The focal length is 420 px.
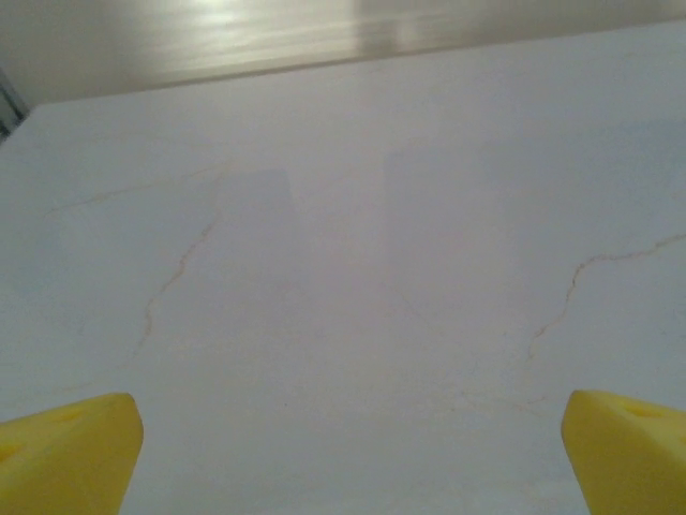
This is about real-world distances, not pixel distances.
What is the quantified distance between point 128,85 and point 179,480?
41.4 centimetres

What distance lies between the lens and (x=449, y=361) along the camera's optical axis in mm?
182

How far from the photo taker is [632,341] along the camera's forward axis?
180 millimetres

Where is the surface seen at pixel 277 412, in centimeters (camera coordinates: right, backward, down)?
(-2.7, -17.4, 6.4)

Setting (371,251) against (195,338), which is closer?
(195,338)

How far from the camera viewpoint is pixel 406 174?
0.279m

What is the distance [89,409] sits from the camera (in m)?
0.082

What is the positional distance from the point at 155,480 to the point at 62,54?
42.7 cm

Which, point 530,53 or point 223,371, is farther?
point 530,53

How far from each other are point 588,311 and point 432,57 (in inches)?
12.03

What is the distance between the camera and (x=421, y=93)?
355 millimetres

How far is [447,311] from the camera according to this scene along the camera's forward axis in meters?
0.200

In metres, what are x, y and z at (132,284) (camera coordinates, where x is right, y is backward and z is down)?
(-0.117, -0.232, 0.015)

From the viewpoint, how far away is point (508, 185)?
26.2cm

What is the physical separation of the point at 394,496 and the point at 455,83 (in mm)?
328

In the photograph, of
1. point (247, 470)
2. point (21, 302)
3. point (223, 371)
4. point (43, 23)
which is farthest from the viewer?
point (43, 23)

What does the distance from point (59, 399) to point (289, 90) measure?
0.992 ft

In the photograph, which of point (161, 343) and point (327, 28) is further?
point (327, 28)

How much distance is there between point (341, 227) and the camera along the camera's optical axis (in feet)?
0.816

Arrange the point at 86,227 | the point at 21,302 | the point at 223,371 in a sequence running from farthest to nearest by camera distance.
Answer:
the point at 86,227, the point at 21,302, the point at 223,371

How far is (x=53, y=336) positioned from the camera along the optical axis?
21.2cm

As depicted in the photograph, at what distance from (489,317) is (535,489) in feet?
0.241

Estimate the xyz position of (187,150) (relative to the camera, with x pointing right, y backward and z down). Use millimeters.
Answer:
(-122, -327, -83)
